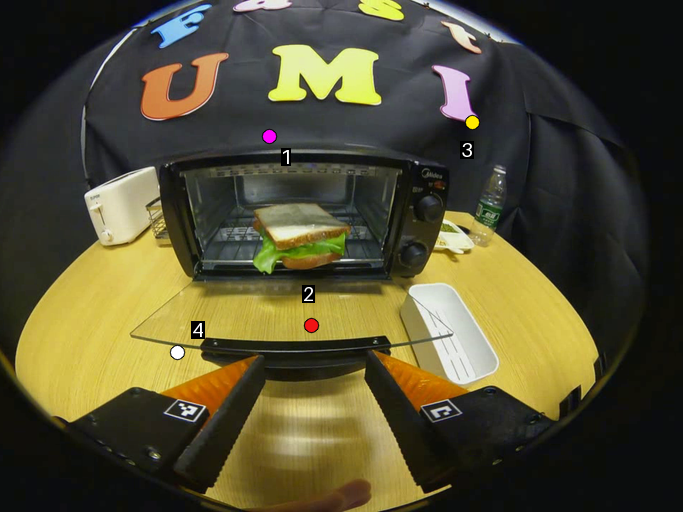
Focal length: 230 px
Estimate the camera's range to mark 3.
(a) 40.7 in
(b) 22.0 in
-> b
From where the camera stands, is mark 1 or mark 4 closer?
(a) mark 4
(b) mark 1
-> a
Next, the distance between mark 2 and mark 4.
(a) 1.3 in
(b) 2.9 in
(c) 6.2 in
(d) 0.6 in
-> c
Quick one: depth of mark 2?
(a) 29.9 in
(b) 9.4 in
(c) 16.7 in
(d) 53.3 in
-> b
